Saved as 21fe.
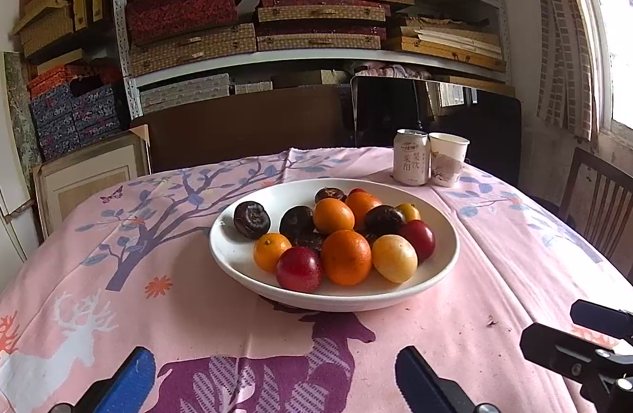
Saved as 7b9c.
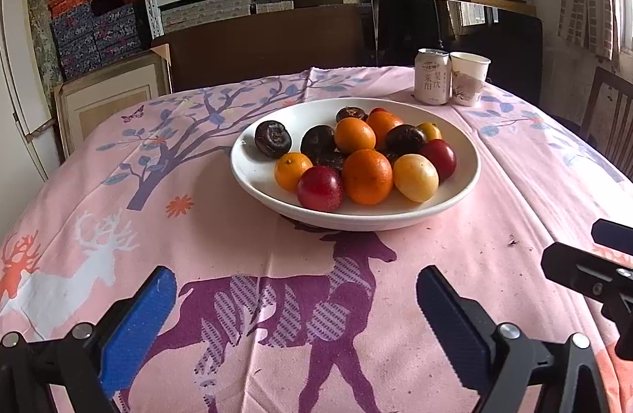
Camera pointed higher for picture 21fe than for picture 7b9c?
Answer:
Yes.
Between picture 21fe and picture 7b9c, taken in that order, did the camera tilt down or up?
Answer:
Down.
